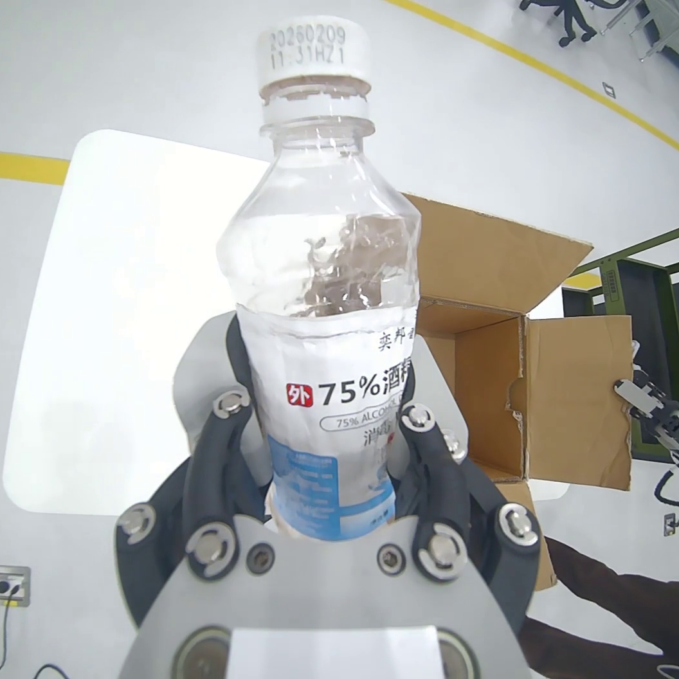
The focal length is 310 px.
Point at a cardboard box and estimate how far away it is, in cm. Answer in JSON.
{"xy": [533, 388], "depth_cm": 42.9}
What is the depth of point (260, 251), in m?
0.080
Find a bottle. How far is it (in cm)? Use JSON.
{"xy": [318, 253], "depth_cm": 7.8}
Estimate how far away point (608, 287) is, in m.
1.022
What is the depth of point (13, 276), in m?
0.953
